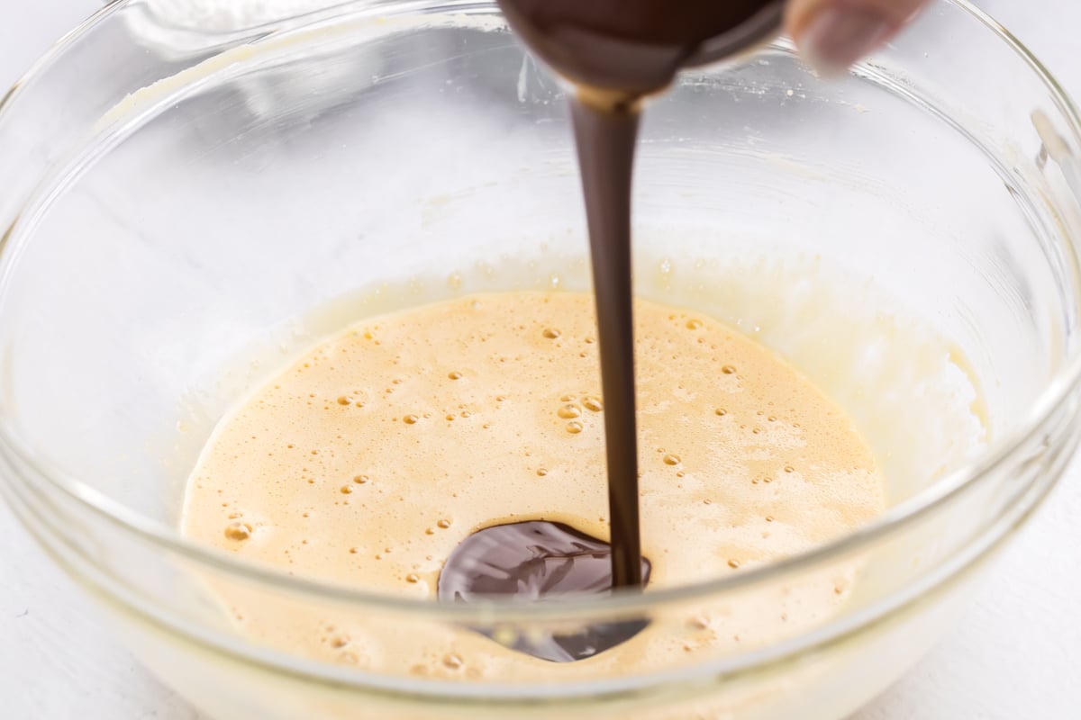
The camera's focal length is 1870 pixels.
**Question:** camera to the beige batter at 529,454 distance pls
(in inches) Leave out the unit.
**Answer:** 17.2

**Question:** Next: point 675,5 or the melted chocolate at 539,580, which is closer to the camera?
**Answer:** point 675,5

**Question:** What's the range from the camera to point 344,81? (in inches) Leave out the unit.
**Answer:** 18.5

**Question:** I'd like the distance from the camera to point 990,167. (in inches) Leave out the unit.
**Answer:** 16.6

